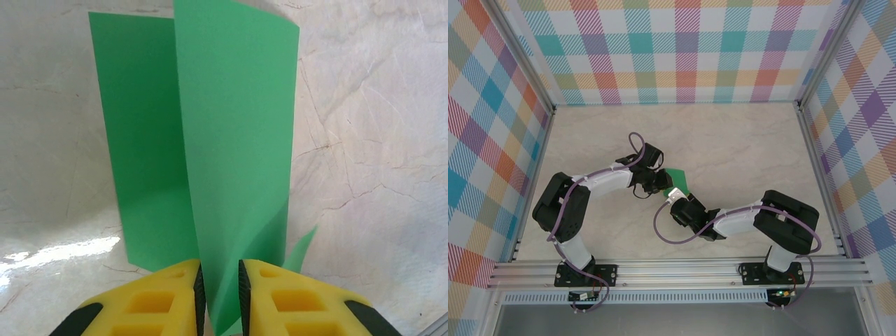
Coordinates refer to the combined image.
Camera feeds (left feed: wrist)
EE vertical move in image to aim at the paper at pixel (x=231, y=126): up
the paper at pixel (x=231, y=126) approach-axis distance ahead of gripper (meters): 0.056
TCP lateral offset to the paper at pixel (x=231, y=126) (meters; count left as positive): -0.005
